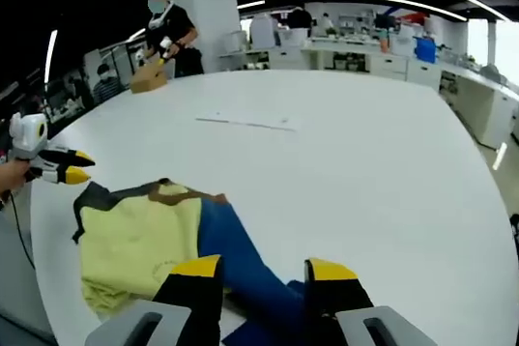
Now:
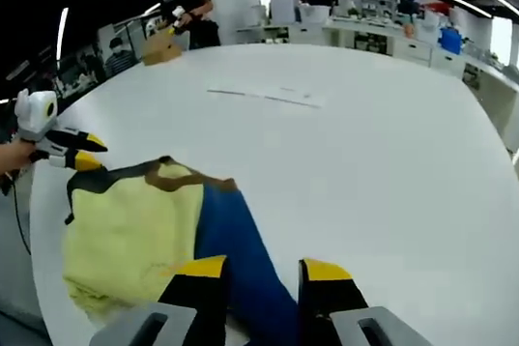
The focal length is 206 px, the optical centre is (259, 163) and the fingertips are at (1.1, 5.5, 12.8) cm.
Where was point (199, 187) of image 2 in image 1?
[197, 201]
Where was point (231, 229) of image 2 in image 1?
[225, 234]
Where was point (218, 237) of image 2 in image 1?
[215, 240]
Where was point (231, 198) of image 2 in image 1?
[223, 209]
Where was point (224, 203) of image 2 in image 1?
[218, 213]
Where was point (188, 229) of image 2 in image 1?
[191, 234]
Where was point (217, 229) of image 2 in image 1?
[214, 234]
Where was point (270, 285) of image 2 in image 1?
[265, 278]
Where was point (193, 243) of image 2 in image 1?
[196, 244]
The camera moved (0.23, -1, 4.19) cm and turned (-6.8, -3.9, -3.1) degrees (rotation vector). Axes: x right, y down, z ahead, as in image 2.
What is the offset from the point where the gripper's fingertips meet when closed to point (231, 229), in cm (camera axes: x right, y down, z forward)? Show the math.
In image 1: (225, 234)
Lens distortion: small
Corrected for the turn = (225, 234) rotated by (6.8, 3.9, 3.1) degrees = (237, 206)
Disparity in y = 206 − 229 = -23 px
Pixels from centre = 206 − 163 = 43 px
Depth = (focal length × move down − pixels from centre × move ahead) / disparity = (206 × (-1) − 43 × 4.19) / (-23) = (-206 − 180.17) / (-23) = -386.17 / (-23) = 16.8 cm
Right of the camera ≈ -2.4 cm
Down from the camera ≈ 5.6 cm
From the fingertips = (right, down, depth) − fingertips = (-2.4, 5.6, 16.8) − (1.1, 5.5, 12.8) = (-3.5, 0.1, 4.0) cm
If I closed now, would that point be between the fingertips? no
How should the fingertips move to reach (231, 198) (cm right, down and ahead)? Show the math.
In image 1: (223, 209)
Lens distortion: too large to triangulate
Depth ≈ 19.5 cm
Right of the camera = (x − centre x) × depth / focal length = (231 − 259) × 19.5 / 206 = -2.7 cm
Down from the camera = (y − centre y) × depth / focal length = (198 − 163) × 19.5 / 206 = 3.3 cm
From the fingertips = (right, down, depth) − fingertips = (-2.7, 3.3, 19.5) − (1.1, 5.5, 12.8) = (-3.8, -2.2, 6.7) cm
If I closed now, would that point be between the fingertips? no
